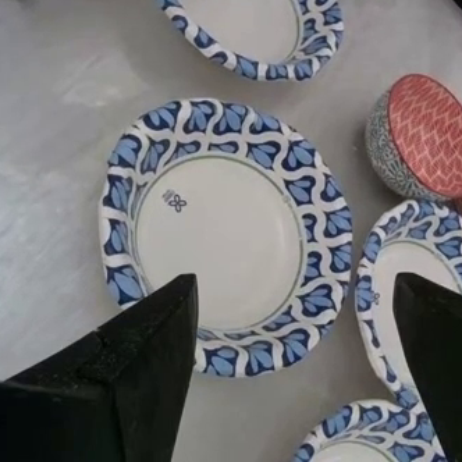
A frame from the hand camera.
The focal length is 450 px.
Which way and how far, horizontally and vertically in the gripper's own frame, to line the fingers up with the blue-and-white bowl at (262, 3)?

0.2 inches left / 3.9 inches up.

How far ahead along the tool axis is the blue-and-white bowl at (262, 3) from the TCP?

Roughly 14.2 inches.

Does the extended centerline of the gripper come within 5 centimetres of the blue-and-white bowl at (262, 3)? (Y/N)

N.

